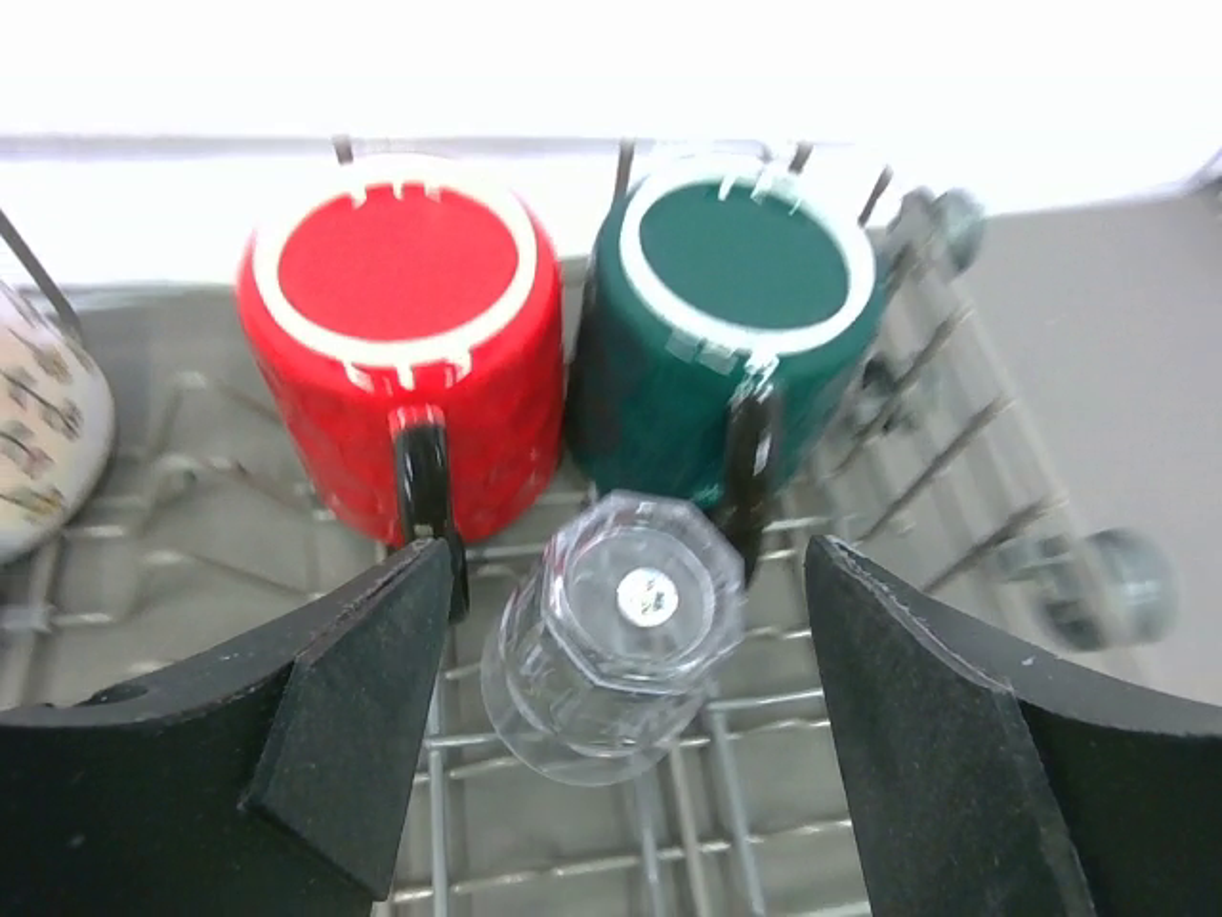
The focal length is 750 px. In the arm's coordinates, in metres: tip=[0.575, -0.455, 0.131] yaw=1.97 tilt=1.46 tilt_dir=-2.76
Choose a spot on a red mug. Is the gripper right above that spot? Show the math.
Red mug: at (401, 291)
Spot straight below the gripper: (610, 601)
Error right in the picture ≈ -0.057 m
Error up in the picture ≈ 0.071 m
Picture right, in the arm's axes = (cos(yaw), sin(yaw)) = (cos(1.97), sin(1.97)) = (-0.389, 0.921)
Picture up, in the arm's axes = (-sin(yaw), cos(yaw)) = (-0.921, -0.389)
Move = error right × picture right + error up × picture up = -0.057 × (-0.389, 0.921) + 0.071 × (-0.921, -0.389) = (-0.043, -0.080) m
Goal = tip + move = (0.575, -0.455) + (-0.043, -0.080) = (0.532, -0.535) m
Distance to move = √((-0.043)² + (-0.080)²) = 0.091 m
Lined up (within 0.02 m)? 0.091 ≥ 0.02, so no
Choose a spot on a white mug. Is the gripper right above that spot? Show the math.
White mug: at (58, 405)
Spot straight below the gripper: (610, 601)
Error right in the picture ≈ -0.159 m
Error up in the picture ≈ 0.061 m
Picture right, in the arm's axes = (cos(yaw), sin(yaw)) = (cos(1.97), sin(1.97)) = (-0.389, 0.921)
Picture up, in the arm's axes = (-sin(yaw), cos(yaw)) = (-0.921, -0.389)
Move = error right × picture right + error up × picture up = -0.159 × (-0.389, 0.921) + 0.061 × (-0.921, -0.389) = (0.006, -0.170) m
Goal = tip + move = (0.575, -0.455) + (0.006, -0.170) = (0.581, -0.625) m
Distance to move = √(0.006² + (-0.170)²) = 0.170 m
Lined up (within 0.02 m)? 0.170 ≥ 0.02, so no
